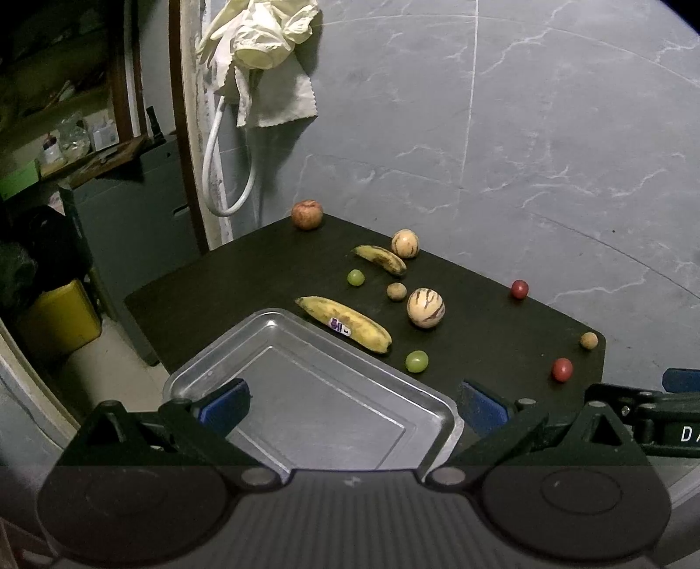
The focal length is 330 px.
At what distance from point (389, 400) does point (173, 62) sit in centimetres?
96.4

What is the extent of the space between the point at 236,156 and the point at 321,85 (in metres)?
0.352

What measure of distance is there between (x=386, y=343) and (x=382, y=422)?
9.9 cm

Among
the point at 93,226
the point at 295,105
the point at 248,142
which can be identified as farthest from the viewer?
the point at 93,226

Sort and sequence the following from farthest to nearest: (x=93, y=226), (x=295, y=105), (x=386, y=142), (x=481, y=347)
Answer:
(x=93, y=226) → (x=295, y=105) → (x=386, y=142) → (x=481, y=347)

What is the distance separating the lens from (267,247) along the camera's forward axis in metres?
0.614

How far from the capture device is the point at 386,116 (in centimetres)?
52.2

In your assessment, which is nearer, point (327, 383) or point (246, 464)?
point (246, 464)

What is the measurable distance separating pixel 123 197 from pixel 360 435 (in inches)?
44.29

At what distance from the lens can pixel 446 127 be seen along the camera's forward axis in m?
0.465

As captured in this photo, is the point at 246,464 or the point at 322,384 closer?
the point at 246,464

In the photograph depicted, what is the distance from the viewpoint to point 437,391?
1.135 ft

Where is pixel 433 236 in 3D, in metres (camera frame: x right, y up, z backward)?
(0.147, 0.127, -0.594)

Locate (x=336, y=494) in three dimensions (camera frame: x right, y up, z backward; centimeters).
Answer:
(-0.3, -3.4, -5.1)

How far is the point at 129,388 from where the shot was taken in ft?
3.821

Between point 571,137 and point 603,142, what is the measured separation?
0.168 ft

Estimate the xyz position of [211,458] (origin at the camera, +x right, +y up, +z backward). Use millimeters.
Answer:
(-32, -34, -61)

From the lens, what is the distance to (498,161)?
0.442 metres

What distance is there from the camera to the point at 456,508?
45 millimetres

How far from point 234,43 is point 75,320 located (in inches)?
61.48

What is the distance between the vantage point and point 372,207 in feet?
2.139

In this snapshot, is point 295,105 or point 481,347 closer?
point 481,347

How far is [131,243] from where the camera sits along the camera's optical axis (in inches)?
38.90
